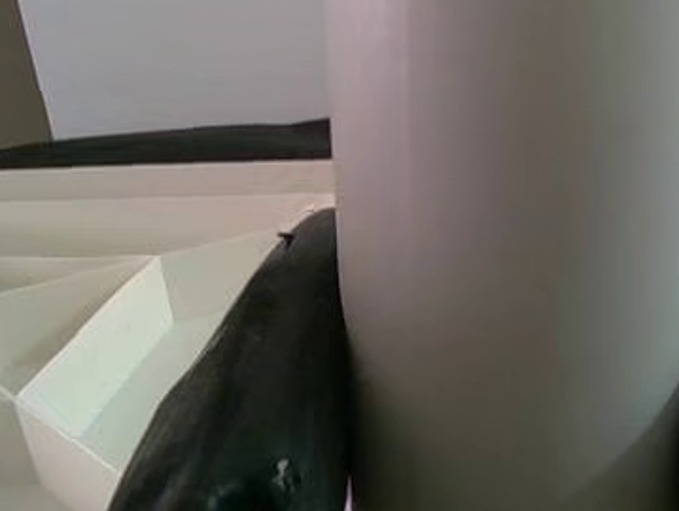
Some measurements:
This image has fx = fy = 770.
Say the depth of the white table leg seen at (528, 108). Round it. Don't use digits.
Five centimetres

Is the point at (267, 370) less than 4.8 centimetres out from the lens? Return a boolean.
False

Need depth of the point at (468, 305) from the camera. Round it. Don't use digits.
Six centimetres

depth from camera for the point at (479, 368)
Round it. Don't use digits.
Six centimetres

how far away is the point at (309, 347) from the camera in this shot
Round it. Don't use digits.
Seven centimetres

